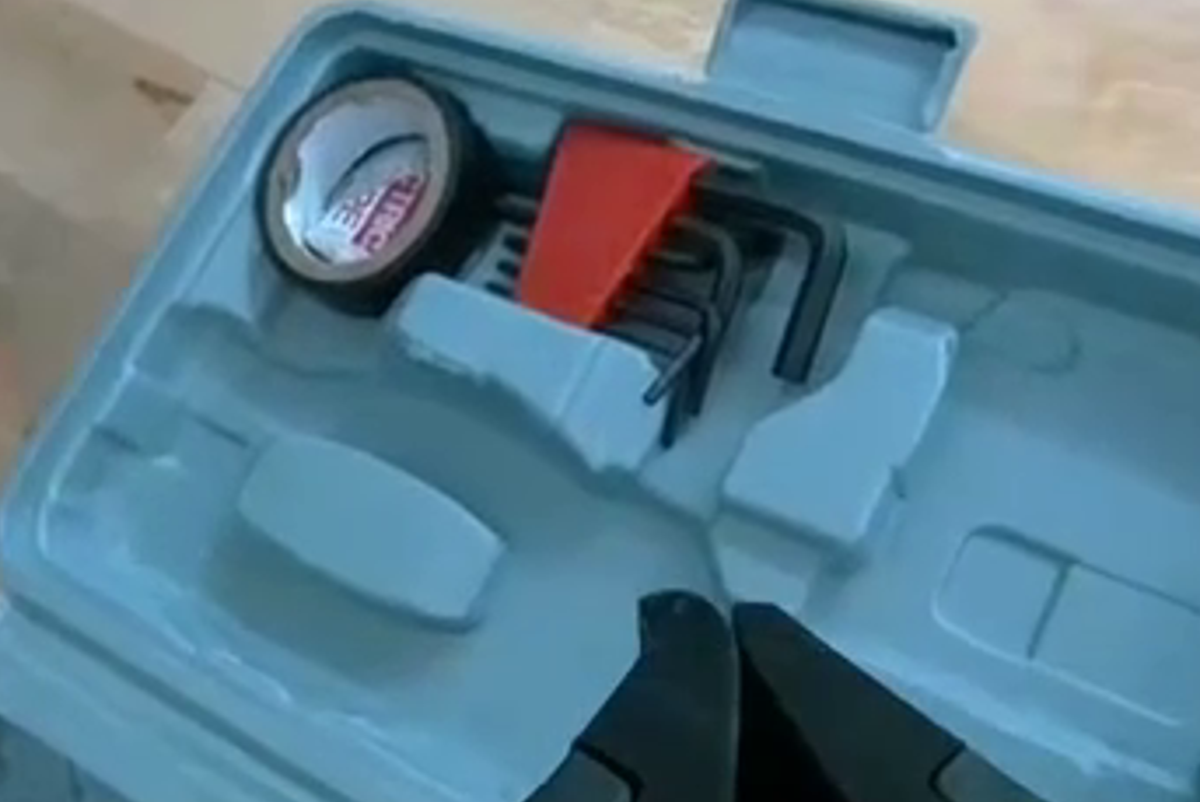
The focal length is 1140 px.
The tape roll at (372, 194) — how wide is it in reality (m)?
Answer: 0.042 metres.
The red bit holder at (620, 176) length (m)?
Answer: 0.034 metres.
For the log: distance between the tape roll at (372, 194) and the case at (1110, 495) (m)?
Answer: 0.136 metres.
